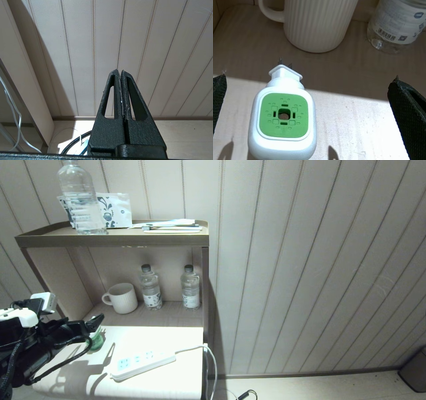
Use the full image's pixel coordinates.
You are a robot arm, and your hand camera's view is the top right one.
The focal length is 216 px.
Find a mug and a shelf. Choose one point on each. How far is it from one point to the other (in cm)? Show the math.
Mug: at (321, 11), depth: about 24.4 cm
Shelf: at (359, 128), depth: about 25.0 cm
Difference across the image: about 14.0 cm
Depth difference = 25.0 - 24.4 = 0.6 cm
Total distance = sqrt(difference across the image^2 + depth difference^2) = sqrt(14.0^2 + 0.6^2) = 14.0 cm
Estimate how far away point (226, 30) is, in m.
0.317
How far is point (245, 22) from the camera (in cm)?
32.8
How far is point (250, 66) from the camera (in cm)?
28.6
